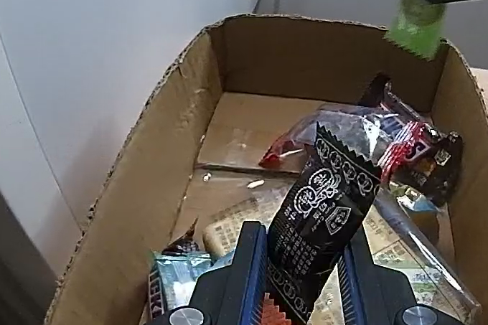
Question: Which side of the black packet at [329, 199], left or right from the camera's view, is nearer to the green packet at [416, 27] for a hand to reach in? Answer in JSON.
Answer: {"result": "right"}

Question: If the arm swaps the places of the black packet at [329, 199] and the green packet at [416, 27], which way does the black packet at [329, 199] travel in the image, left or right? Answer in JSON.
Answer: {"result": "right"}

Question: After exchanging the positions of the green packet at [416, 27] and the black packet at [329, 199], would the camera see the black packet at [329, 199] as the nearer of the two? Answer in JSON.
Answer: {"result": "no"}

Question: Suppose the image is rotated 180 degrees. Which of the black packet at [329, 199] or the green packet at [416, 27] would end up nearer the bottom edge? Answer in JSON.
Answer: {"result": "the green packet"}

